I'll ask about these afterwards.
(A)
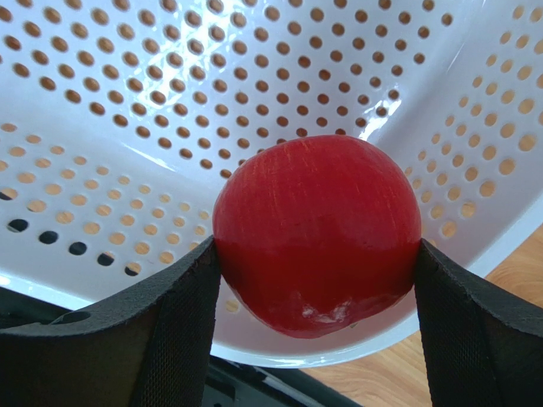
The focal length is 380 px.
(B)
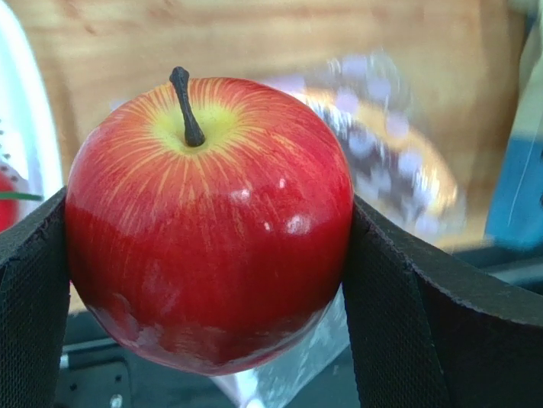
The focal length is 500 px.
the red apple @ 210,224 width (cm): 7
